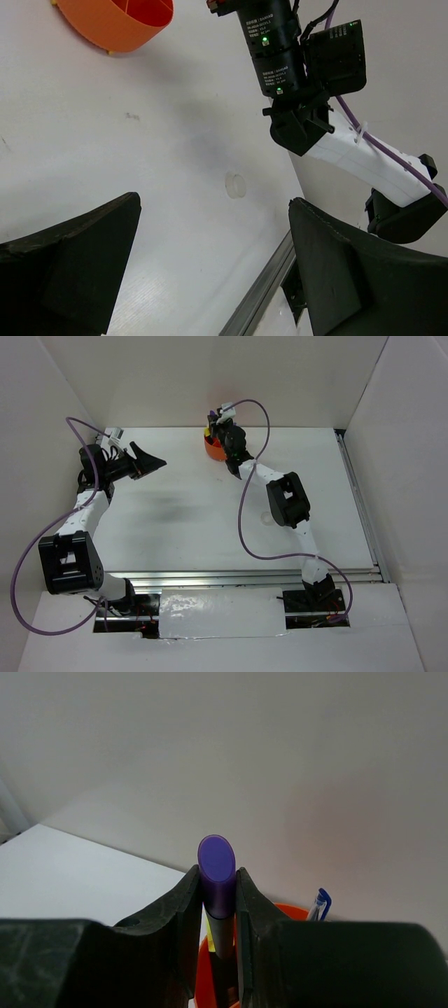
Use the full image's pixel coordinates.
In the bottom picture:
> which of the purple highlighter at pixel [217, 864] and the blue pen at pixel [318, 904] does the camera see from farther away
blue pen
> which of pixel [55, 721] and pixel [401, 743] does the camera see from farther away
pixel [55, 721]
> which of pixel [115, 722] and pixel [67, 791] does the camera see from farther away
pixel [67, 791]
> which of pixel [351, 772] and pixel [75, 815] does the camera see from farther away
pixel [75, 815]
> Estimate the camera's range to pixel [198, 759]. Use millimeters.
317
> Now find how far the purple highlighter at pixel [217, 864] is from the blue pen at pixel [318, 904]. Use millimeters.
133
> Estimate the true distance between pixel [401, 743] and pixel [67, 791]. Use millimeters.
484
